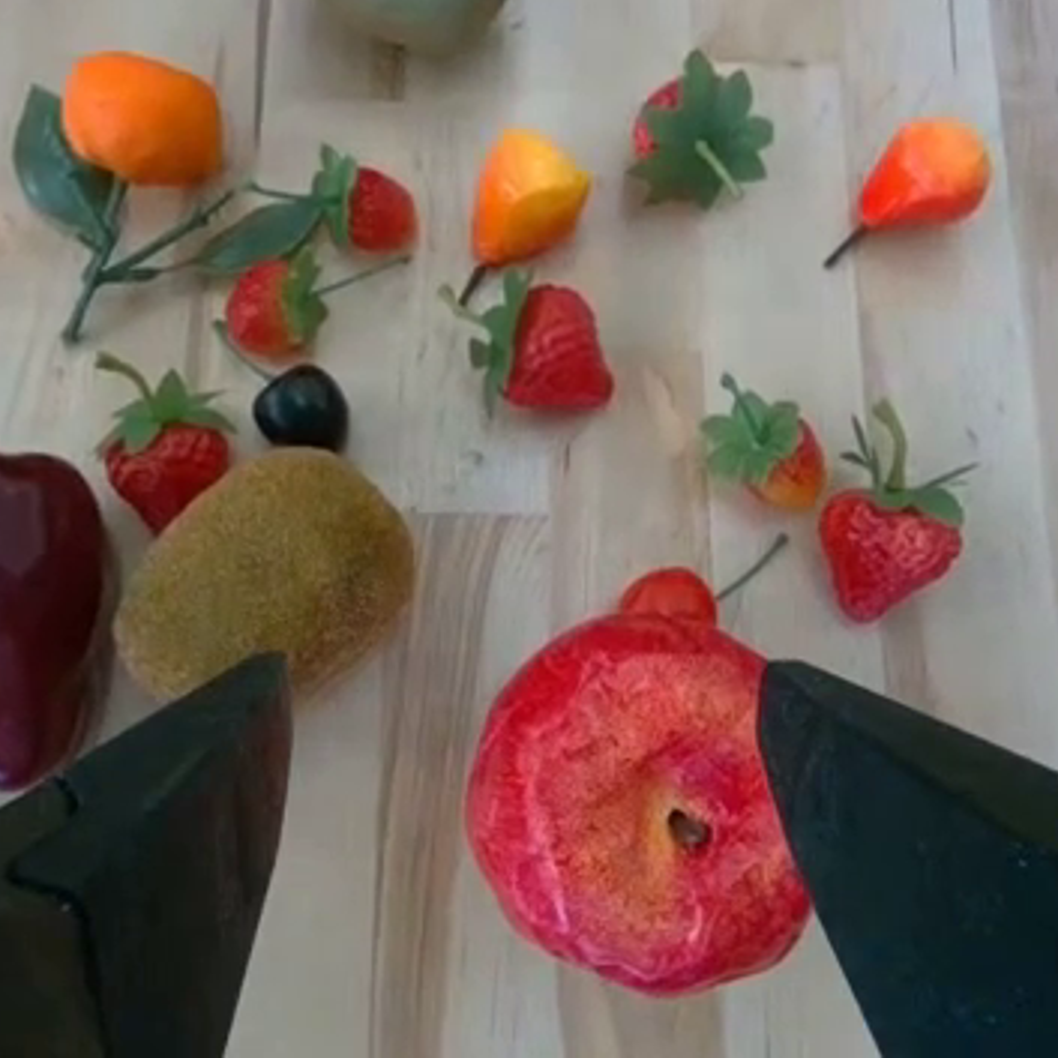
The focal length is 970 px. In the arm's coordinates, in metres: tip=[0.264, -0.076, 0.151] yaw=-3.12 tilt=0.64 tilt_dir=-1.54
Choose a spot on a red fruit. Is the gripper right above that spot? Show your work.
Red fruit: at (621, 813)
Where the gripper would land: (496, 752)
Offset right in the picture ≈ 0.024 m
Offset up in the picture ≈ -0.013 m
Picture right, in the arm's axes = (cos(yaw), sin(yaw)) = (cos(-3.12), sin(-3.12)) = (-1.000, -0.022)
Picture up, in the arm's axes = (-sin(yaw), cos(yaw)) = (0.022, -1.000)
Move = offset right × picture right + offset up × picture up = 0.024 × (-1.000, -0.022) + (-0.013) × (0.022, -1.000) = (-0.024, 0.012) m
Target = tip + move = (0.264, -0.076) + (-0.024, 0.012) = (0.240, -0.064) m
Distance to move = √((-0.024)² + 0.012²) = 0.027 m
Lined up (within 0.02 m)? 0.027 ≥ 0.02, so no
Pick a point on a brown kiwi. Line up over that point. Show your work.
Brown kiwi: at (283, 567)
Where the gripper would land: (496, 752)
Offset right in the picture ≈ -0.045 m
Offset up in the picture ≈ 0.039 m
Picture right, in the arm's axes = (cos(yaw), sin(yaw)) = (cos(-3.12), sin(-3.12)) = (-1.000, -0.022)
Picture up, in the arm's axes = (-sin(yaw), cos(yaw)) = (0.022, -1.000)
Move = offset right × picture right + offset up × picture up = -0.045 × (-1.000, -0.022) + 0.039 × (0.022, -1.000) = (0.046, -0.038) m
Target = tip + move = (0.264, -0.076) + (0.046, -0.038) = (0.310, -0.114) m
Distance to move = √(0.046² + (-0.038)²) = 0.060 m
Lined up to begin with (within 0.02 m)? 0.060 ≥ 0.02, so no
